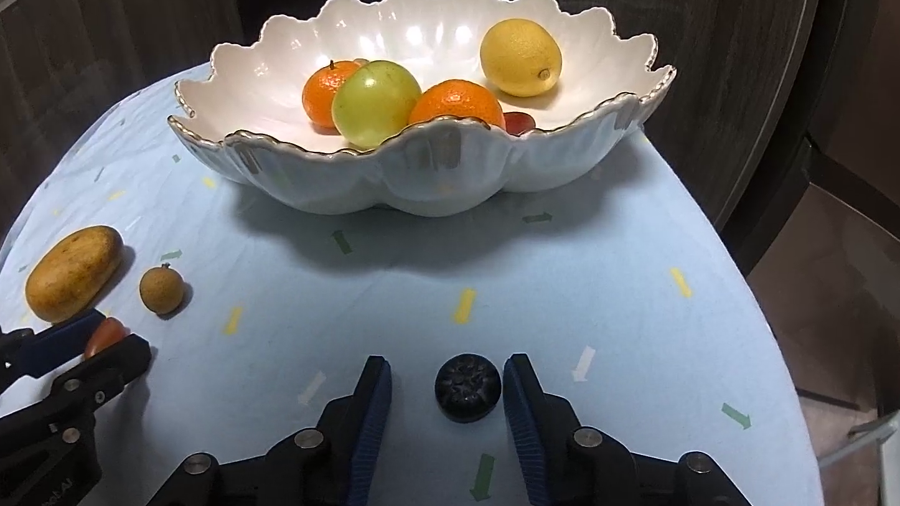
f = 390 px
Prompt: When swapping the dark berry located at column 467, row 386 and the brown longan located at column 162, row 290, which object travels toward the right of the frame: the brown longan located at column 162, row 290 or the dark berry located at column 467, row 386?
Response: the brown longan

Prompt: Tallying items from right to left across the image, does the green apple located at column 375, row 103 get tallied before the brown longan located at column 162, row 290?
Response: yes

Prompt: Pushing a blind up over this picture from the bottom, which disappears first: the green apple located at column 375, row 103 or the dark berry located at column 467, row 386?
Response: the dark berry

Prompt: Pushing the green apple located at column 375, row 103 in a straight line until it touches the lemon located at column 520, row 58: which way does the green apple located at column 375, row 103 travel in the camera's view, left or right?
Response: right

